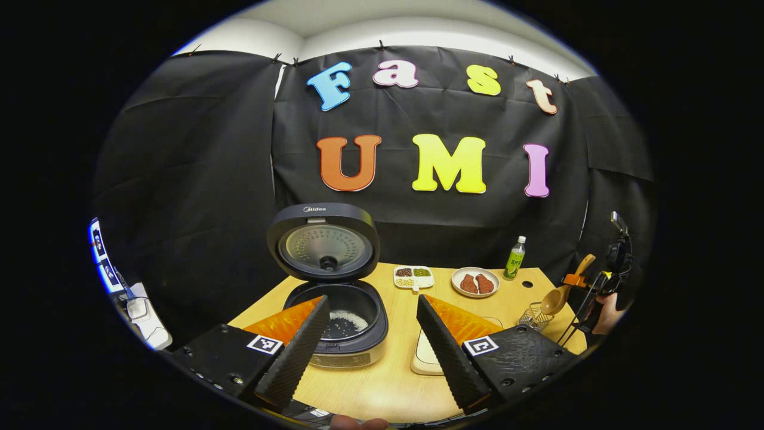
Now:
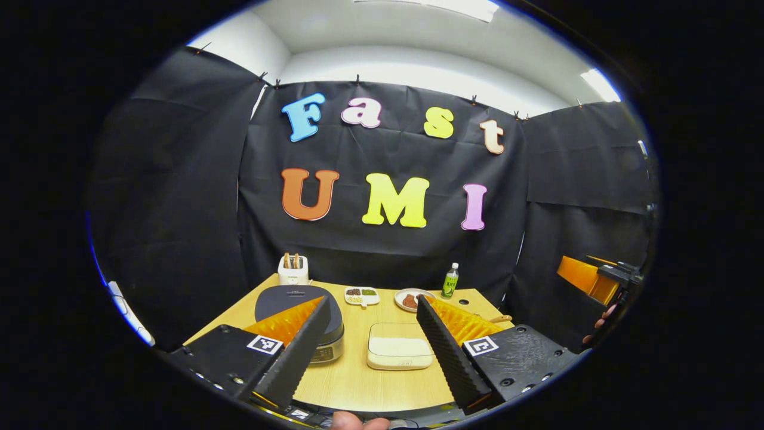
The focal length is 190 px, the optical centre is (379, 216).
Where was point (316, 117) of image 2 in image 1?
[346, 84]
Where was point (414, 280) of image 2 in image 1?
[475, 257]
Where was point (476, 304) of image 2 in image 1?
[540, 287]
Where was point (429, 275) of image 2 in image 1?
[492, 251]
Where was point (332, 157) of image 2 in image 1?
[370, 122]
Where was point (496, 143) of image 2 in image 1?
[547, 103]
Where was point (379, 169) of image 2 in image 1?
[427, 129]
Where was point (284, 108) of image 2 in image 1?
[309, 81]
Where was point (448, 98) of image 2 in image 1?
[485, 57]
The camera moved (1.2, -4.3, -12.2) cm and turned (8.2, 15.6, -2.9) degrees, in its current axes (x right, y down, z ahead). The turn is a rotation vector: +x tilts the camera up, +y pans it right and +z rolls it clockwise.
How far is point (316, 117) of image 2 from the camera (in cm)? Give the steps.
Match in image 1: (346, 84)
Lens distortion: too large to triangulate
Depth by eye: about 91.0 cm
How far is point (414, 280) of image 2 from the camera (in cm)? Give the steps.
Match in image 1: (475, 257)
Lens distortion: too large to triangulate
Depth by eye: about 98.9 cm
